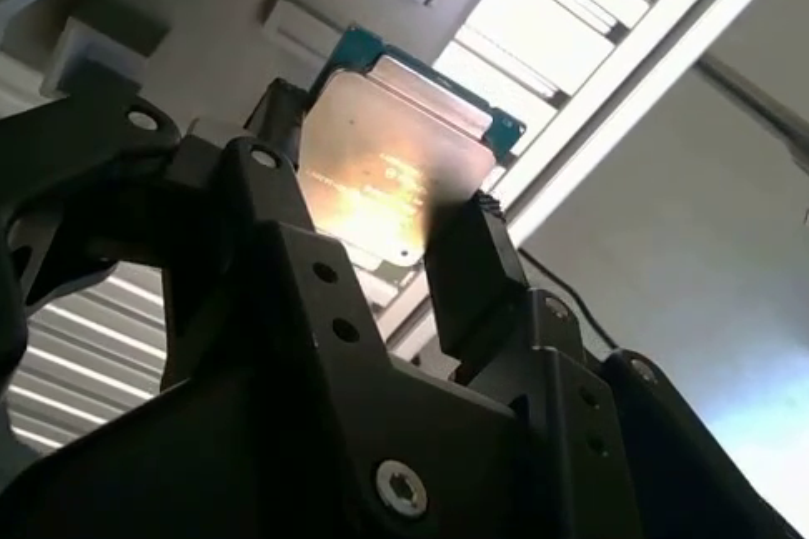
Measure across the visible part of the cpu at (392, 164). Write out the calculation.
Physical span ≈ 3.7 cm
Edges: (306, 113), (452, 200)
Span in pixels = √((452 - 306)² + (200 - 113)²) = 170 px
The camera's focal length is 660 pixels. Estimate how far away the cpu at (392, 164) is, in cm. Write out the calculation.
Depth = focal length · physical span / span in pixels = 660 · 3.7 / 170 = 14.4 cm
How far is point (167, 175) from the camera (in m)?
0.104
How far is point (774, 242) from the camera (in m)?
1.411
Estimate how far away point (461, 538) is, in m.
0.067
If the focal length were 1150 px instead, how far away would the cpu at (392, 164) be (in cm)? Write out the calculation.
Depth = focal length · physical span / span in pixels = 1150 · 3.7 / 170 = 25.0 cm
